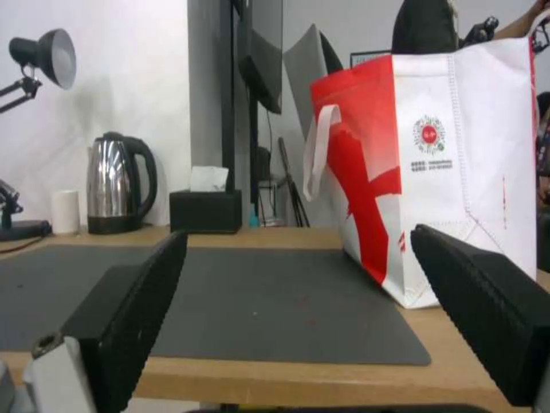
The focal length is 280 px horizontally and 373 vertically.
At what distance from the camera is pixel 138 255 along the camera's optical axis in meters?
0.64

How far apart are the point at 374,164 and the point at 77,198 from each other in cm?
85.1

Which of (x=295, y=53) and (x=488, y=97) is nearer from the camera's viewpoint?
(x=488, y=97)

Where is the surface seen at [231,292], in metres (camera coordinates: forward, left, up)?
(0.450, 0.076, -0.099)

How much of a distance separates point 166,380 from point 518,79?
50.8 centimetres

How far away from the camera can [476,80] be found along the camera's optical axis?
15.10 inches

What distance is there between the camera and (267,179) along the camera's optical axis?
207.9 centimetres

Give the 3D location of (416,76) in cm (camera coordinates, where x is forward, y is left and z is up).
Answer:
(40.2, -20.0, 14.7)

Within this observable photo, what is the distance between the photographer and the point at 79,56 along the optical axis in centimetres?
93.1

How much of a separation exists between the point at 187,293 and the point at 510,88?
51.3 centimetres

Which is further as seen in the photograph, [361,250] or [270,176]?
[270,176]

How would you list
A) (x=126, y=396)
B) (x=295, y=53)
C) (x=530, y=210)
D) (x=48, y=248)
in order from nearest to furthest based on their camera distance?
1. (x=126, y=396)
2. (x=530, y=210)
3. (x=48, y=248)
4. (x=295, y=53)

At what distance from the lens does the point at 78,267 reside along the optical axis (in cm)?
57.3

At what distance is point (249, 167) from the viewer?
1.55 metres

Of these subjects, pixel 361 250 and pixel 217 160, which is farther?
pixel 217 160

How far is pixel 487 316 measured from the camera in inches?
3.29

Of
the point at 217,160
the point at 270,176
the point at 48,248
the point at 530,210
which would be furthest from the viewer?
the point at 270,176

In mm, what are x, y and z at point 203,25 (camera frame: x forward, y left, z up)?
(999, 271, 504)

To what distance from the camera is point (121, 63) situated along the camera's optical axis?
0.92 m

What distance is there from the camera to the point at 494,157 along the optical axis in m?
0.37

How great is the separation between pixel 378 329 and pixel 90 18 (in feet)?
3.64

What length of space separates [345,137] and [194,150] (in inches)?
25.45

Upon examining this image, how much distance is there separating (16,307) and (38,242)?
1.403 feet
